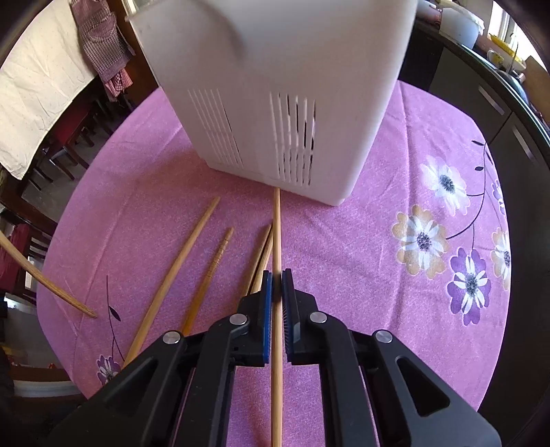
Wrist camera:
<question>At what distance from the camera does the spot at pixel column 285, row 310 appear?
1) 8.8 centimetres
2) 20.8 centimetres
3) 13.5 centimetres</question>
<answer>1) 8.8 centimetres</answer>
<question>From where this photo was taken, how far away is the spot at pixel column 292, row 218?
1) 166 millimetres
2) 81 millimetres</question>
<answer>1) 166 millimetres</answer>
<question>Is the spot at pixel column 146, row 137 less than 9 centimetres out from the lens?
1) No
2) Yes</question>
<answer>1) No</answer>
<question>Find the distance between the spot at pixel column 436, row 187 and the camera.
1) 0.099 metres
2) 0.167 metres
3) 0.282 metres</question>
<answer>2) 0.167 metres</answer>
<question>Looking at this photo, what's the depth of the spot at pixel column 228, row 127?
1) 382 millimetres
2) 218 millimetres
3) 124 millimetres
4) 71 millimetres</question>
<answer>3) 124 millimetres</answer>
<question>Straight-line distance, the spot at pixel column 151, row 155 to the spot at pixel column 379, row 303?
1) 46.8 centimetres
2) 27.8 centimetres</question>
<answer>2) 27.8 centimetres</answer>
